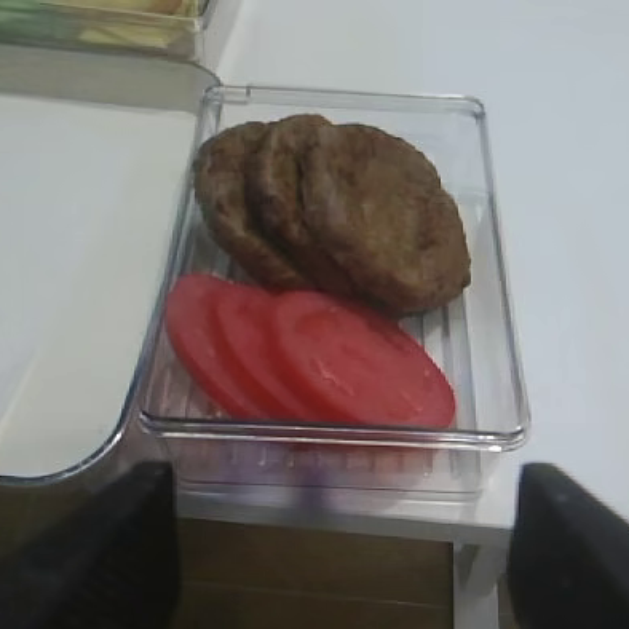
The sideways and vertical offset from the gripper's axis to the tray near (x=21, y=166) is 6 in left and 0 in up.
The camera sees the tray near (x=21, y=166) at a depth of 16 in.
